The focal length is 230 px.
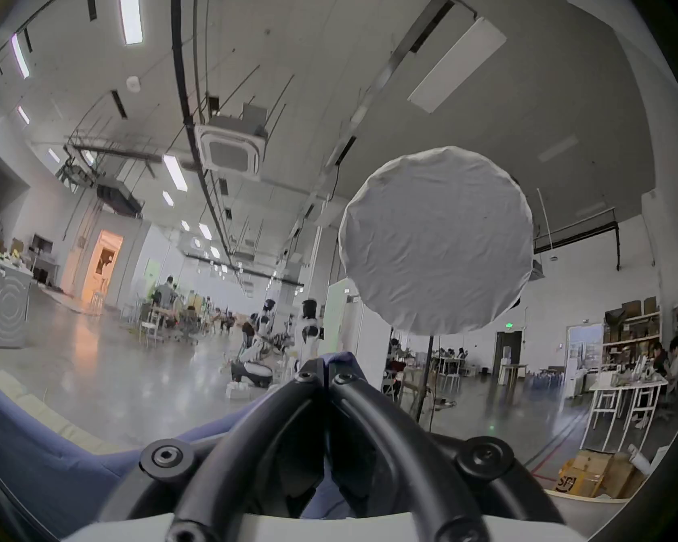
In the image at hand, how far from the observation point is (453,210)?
75.1cm

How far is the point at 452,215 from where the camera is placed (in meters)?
0.76

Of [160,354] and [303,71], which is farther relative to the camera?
[160,354]

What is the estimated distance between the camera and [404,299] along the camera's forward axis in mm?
956

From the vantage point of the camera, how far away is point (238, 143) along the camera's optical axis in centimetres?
252.1

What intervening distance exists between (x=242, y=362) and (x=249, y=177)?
9.961 ft

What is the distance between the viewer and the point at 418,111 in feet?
10.69

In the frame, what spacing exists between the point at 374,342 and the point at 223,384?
2559 millimetres

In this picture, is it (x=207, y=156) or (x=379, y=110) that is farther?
(x=379, y=110)

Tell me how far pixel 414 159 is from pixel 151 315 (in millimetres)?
6213

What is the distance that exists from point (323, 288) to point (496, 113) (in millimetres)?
5556

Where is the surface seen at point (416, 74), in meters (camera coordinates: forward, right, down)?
(2.575, 1.263, -3.050)

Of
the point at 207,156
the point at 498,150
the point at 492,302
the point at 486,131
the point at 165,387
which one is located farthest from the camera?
the point at 498,150

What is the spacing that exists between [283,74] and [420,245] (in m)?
4.22

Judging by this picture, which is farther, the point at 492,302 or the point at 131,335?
the point at 131,335

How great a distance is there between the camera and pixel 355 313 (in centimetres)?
376.3

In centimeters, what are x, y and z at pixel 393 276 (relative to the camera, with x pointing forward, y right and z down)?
(93.9, 22.6, 2.2)

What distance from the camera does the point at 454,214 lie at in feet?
2.47

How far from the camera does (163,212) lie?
5.76 m

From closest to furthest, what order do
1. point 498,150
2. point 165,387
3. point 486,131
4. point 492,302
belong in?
point 492,302, point 165,387, point 486,131, point 498,150

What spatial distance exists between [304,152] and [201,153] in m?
2.73

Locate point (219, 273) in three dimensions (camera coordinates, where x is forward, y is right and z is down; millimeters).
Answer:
(6488, -3694, 80)

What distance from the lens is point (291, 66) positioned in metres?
2.82
